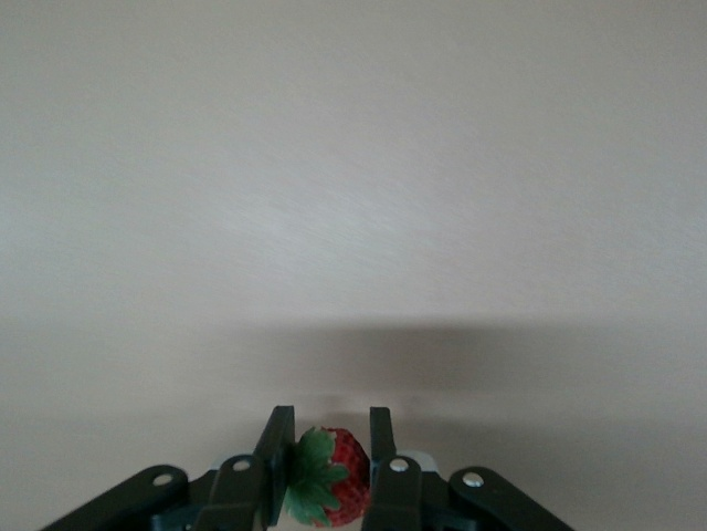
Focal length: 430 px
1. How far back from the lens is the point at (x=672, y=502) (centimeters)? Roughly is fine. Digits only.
18
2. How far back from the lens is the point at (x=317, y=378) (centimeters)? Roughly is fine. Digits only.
20
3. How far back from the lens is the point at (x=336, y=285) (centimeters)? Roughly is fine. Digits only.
20
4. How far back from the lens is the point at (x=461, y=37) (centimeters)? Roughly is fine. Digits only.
20
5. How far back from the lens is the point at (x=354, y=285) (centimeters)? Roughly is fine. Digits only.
20
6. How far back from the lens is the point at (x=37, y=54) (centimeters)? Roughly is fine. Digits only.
21
